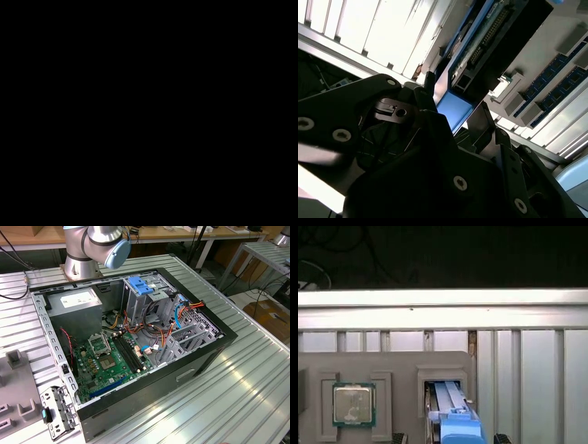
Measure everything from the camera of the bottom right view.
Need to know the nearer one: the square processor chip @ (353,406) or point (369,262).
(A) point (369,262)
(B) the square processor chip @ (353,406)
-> B
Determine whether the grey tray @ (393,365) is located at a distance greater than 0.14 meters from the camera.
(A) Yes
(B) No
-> A
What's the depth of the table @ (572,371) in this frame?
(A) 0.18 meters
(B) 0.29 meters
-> B
